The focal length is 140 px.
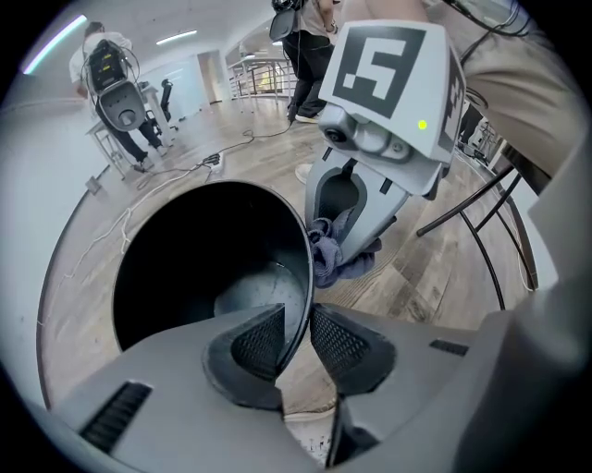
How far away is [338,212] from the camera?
0.509 feet

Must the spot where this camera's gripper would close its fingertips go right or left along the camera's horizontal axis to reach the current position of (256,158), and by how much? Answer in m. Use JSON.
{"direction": "left", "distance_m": 0.232}

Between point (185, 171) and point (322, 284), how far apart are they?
1037 mm

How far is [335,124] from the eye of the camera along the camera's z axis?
3.07 inches

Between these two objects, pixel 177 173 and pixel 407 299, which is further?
pixel 177 173

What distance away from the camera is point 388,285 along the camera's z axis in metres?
0.319

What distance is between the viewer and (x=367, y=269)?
0.157 metres

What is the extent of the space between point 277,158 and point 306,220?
677mm

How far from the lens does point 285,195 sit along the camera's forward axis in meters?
0.524

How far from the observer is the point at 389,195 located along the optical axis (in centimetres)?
8.8

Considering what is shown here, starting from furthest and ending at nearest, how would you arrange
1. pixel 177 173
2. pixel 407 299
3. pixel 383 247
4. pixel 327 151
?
1. pixel 177 173
2. pixel 383 247
3. pixel 407 299
4. pixel 327 151

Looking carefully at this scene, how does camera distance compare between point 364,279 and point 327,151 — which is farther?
point 364,279

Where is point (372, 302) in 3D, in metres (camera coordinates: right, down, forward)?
(0.185, 0.164, 0.300)

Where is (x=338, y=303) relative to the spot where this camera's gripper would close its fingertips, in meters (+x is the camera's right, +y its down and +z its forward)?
(0.089, 0.107, 0.194)

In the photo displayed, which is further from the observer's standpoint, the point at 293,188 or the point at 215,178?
the point at 215,178

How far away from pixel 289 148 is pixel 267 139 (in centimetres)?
24.5

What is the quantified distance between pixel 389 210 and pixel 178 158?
1.463 metres

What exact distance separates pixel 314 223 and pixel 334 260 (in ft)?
0.145

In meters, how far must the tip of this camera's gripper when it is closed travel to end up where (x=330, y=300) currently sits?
0.233

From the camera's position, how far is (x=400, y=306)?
28.8 centimetres

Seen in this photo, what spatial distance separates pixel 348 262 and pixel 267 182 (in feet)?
1.749

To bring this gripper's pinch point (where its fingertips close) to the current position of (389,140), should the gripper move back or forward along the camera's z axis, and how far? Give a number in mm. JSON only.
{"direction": "back", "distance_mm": 41}

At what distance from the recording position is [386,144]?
2.79 inches

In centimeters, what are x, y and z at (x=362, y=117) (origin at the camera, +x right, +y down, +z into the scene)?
(4.1, -7.5, 6.8)

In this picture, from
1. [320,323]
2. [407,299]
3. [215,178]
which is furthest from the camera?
[215,178]

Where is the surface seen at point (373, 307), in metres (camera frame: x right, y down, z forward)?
(0.186, 0.174, 0.294)

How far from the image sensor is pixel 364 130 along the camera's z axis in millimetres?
77
